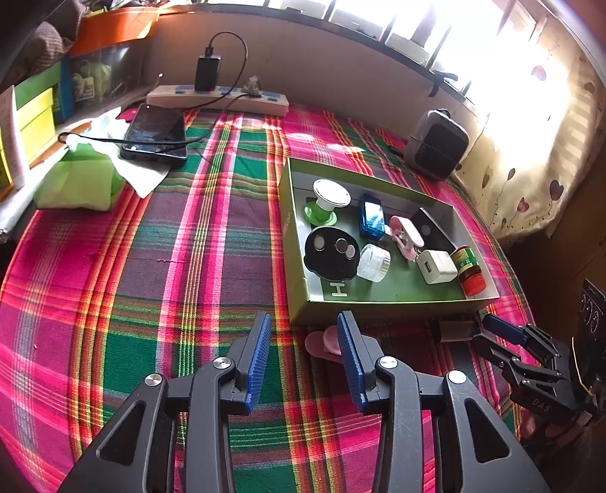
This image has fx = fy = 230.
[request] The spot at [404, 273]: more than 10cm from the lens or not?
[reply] Yes
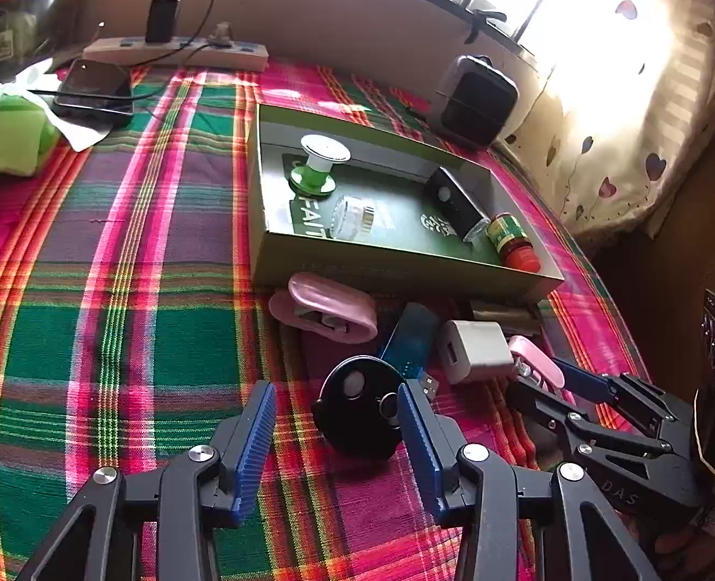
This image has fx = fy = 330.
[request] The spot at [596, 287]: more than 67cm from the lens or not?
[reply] No
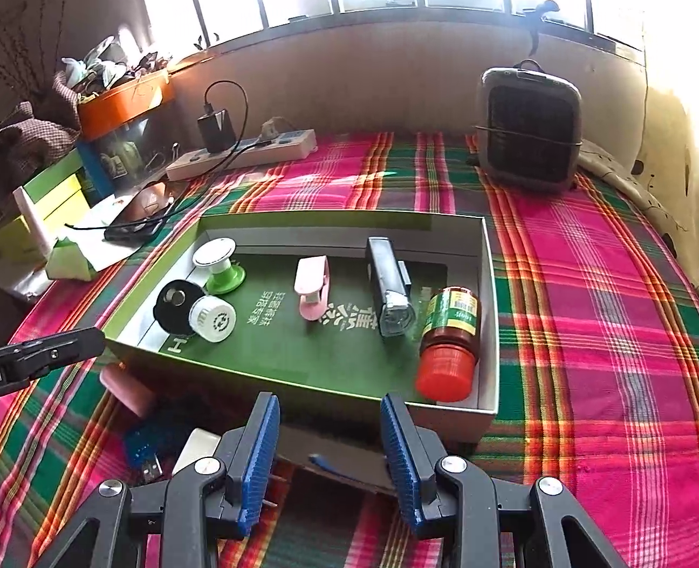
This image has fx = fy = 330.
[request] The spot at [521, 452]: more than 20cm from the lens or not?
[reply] No
